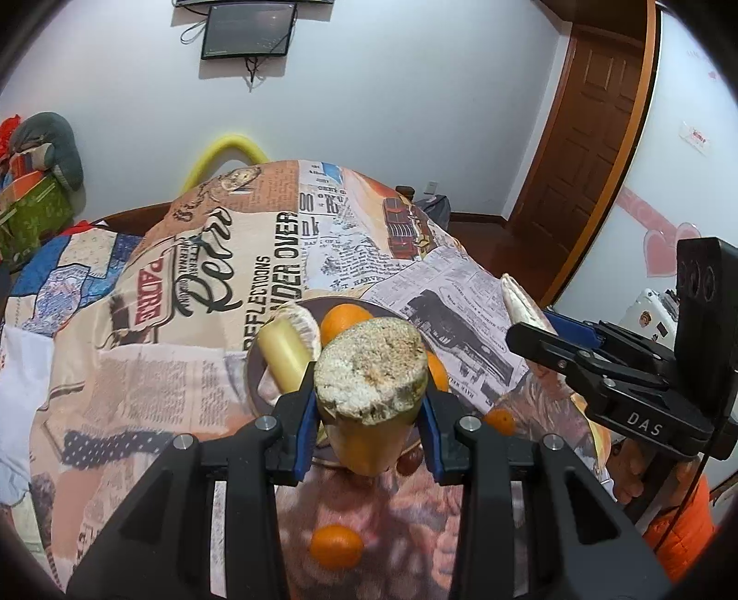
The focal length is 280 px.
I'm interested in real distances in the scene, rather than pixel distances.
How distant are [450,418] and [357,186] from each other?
0.652 metres

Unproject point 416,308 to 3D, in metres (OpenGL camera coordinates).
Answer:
(0.060, -0.013, -0.367)

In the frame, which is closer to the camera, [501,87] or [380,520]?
[380,520]

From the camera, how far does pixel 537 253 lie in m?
1.959

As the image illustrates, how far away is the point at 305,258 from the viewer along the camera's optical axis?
451 mm

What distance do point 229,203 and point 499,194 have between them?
221.9cm

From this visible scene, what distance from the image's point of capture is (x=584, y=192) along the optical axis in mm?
1463

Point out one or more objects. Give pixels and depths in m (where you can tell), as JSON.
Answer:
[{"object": "dark plate", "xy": [252, 374], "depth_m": 0.241}, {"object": "newspaper-print cloth", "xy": [231, 259], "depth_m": 0.414}, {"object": "pomelo wedge", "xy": [307, 323], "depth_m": 0.285}, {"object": "small brown fruit", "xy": [409, 457], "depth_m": 0.206}, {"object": "wooden door", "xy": [586, 120]}]

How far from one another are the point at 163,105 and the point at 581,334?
1.588 meters

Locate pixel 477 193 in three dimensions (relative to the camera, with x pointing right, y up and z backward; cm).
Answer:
(84.2, 81.8, -201.4)

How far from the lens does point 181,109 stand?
0.884 meters

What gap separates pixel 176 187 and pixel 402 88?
51.83 inches

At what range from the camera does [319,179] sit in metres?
0.617

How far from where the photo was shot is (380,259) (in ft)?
1.505

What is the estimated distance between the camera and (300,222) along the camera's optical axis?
51.4cm

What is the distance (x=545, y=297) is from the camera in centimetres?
132.1

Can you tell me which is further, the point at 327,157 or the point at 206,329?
the point at 327,157

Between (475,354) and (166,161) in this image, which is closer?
(475,354)
